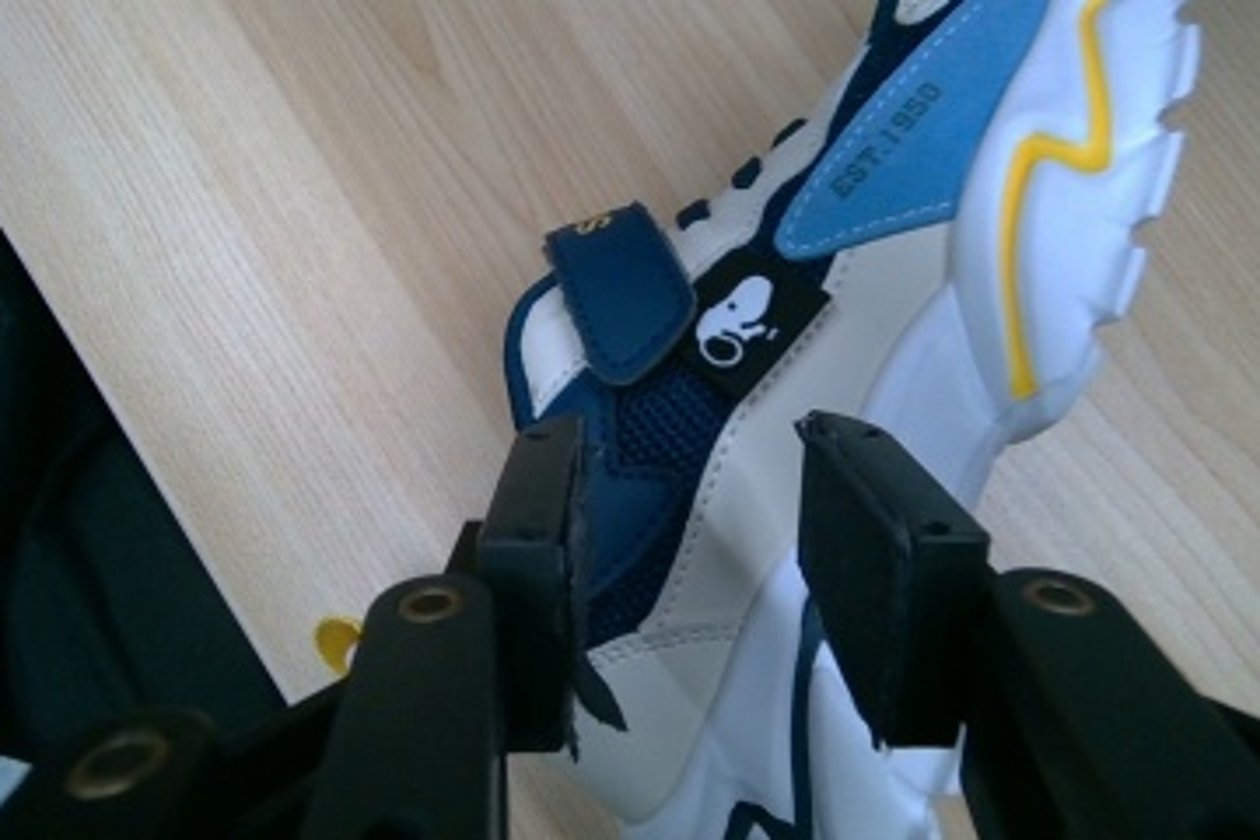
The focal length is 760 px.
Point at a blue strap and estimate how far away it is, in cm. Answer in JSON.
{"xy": [621, 274], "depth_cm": 13.5}
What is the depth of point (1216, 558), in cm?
20.1
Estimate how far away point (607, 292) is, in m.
0.134
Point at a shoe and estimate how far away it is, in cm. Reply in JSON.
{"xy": [904, 271], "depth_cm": 12.4}
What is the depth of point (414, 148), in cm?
20.9
